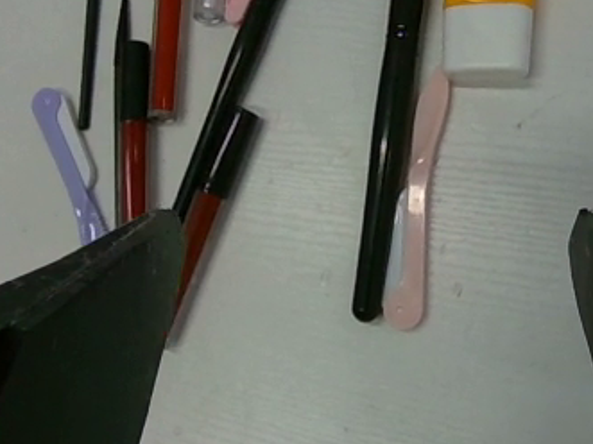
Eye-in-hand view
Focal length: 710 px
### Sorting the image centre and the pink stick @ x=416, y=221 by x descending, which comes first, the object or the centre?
the object

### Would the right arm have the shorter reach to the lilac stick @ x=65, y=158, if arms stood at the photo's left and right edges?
no

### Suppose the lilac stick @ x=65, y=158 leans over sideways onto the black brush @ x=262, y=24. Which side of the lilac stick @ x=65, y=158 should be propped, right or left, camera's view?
right

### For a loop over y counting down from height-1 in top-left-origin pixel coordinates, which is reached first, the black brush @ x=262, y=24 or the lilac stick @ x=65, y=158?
the lilac stick

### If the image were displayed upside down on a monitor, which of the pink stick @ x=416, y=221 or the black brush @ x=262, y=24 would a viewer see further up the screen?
the pink stick

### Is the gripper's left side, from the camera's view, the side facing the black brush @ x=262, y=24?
yes

